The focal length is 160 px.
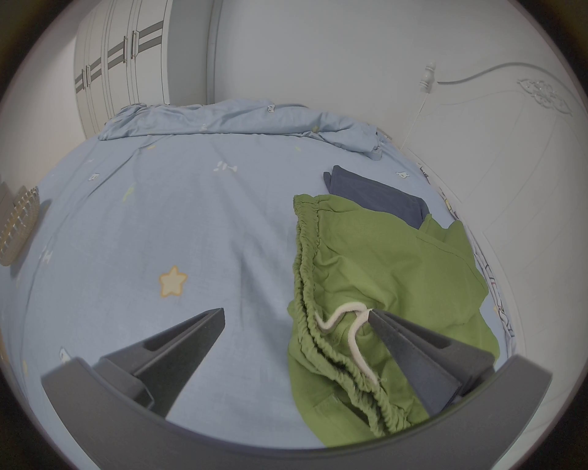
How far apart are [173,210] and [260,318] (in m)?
0.198

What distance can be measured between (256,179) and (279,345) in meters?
0.263

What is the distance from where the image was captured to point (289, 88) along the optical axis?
3.297 ft

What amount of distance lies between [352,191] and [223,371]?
33.2 cm

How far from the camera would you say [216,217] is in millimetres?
208

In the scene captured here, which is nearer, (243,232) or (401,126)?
(243,232)

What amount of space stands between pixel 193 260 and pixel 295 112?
22.60 inches

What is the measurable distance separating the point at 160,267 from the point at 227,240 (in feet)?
0.286

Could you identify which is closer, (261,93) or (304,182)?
(304,182)

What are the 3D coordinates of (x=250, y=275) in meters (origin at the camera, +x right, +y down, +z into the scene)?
(-0.047, 0.044, 0.167)

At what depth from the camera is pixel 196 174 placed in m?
0.265

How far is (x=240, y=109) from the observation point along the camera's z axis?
45.9 centimetres

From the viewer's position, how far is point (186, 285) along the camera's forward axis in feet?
0.472

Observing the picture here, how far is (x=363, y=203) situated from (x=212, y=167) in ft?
0.996

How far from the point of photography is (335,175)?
324mm

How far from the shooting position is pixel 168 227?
0.597ft

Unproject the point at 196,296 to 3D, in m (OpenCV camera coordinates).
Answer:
(-0.098, 0.063, 0.139)

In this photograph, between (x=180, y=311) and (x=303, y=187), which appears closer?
(x=180, y=311)

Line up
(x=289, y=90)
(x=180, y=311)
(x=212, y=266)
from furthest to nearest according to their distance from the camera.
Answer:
(x=289, y=90) → (x=212, y=266) → (x=180, y=311)

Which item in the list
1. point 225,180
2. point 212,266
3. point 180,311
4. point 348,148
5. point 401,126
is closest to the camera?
point 180,311

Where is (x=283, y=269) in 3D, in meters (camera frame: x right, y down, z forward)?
(-0.011, 0.039, 0.179)

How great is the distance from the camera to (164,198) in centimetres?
21.3

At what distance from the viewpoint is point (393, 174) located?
445mm
